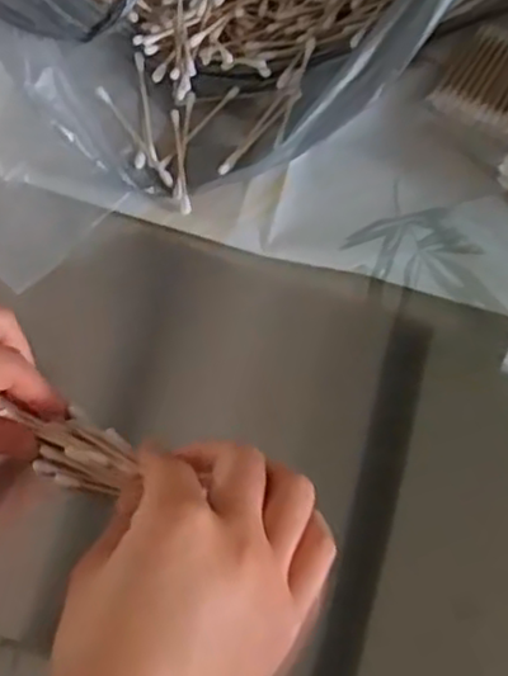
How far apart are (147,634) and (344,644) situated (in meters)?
0.19

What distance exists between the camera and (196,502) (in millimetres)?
292

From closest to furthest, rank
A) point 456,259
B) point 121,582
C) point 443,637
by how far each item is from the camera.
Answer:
point 121,582 → point 456,259 → point 443,637

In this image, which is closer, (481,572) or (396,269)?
(396,269)

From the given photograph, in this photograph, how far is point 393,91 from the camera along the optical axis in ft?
1.58

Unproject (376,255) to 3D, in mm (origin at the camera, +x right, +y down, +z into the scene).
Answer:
(60, -41, 416)

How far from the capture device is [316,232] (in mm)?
425

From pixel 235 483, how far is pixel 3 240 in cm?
20.9

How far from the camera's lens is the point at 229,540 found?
0.30 m

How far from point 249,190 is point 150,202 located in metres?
0.05

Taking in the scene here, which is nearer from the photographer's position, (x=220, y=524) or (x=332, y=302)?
(x=220, y=524)

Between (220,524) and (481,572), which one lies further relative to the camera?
(481,572)

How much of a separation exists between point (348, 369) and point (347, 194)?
0.302ft

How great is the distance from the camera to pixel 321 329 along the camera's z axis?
1.459 feet

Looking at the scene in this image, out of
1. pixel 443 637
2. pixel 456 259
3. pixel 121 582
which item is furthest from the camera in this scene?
pixel 443 637

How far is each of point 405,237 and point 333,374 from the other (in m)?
0.08

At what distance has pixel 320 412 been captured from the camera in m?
0.45

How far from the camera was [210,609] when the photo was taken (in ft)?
0.94

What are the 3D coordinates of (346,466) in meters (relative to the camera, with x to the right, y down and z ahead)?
(0.047, 0.066, 0.444)

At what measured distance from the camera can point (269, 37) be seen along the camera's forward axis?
47.8 cm

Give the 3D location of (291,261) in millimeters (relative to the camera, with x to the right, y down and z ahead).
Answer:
(19, -39, 429)

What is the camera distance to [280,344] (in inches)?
17.79
